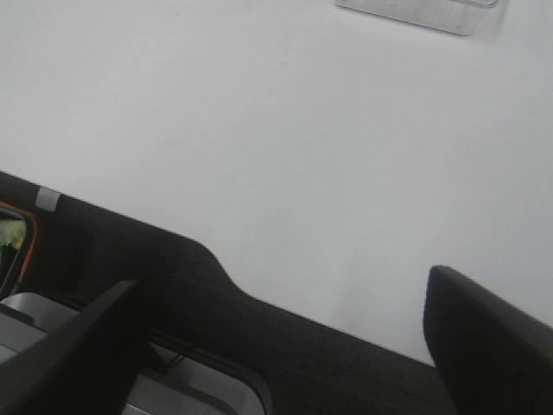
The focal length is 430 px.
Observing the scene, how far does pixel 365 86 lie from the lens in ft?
1.162

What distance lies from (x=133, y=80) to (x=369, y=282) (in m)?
0.261

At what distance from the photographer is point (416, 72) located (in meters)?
0.352

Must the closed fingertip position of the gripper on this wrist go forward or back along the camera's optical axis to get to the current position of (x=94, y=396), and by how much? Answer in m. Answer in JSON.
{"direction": "back", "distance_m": 0.030}

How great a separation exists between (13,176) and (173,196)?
0.498 ft

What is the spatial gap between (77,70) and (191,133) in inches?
5.01

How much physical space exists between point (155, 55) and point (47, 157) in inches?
5.03

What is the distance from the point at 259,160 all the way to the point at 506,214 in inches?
7.41

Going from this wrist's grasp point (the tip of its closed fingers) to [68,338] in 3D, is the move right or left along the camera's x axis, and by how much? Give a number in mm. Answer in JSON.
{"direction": "left", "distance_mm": 41}

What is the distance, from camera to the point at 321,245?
0.324 metres

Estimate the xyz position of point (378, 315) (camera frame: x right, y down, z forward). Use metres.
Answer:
(0.071, 0.087, 0.306)

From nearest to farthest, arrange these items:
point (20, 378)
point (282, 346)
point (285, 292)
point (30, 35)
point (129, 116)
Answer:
point (20, 378), point (285, 292), point (129, 116), point (30, 35), point (282, 346)

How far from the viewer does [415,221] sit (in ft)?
1.053

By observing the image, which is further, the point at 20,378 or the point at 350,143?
the point at 350,143

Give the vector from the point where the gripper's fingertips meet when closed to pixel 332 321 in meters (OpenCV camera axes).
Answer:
(0.039, 0.061, 0.188)

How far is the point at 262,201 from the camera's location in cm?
33.9

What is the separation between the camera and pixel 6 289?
0.836 m

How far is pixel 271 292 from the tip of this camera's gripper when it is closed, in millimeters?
203

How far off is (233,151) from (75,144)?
5.45 inches

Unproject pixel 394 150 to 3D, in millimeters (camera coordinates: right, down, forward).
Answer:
(92, -32, 337)

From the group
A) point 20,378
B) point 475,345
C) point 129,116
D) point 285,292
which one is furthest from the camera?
point 129,116

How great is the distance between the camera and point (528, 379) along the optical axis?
0.075m

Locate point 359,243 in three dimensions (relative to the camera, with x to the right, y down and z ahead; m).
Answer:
(0.062, 0.039, 0.321)

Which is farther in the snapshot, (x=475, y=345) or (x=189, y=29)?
(x=189, y=29)

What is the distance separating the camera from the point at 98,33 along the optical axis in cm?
39.8

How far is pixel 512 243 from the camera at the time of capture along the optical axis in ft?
1.017
